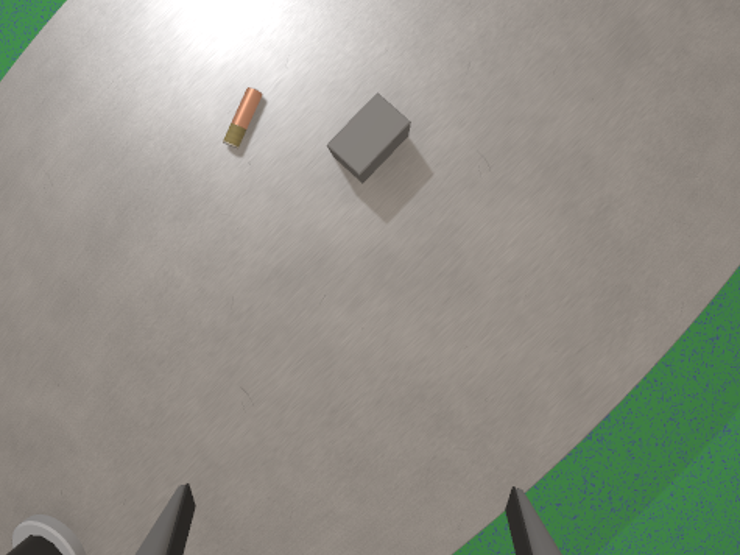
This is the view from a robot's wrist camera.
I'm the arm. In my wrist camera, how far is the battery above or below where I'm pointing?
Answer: up 3.5 cm
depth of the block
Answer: 37.4 cm
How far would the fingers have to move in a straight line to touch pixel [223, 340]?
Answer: 32.8 cm
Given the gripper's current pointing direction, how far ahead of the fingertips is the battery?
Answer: 34.1 cm
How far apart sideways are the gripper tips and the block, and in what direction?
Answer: right 1.1 cm
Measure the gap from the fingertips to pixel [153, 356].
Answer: 36.0 cm
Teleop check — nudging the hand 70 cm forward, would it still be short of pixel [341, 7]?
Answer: no
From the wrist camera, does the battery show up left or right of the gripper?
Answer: left
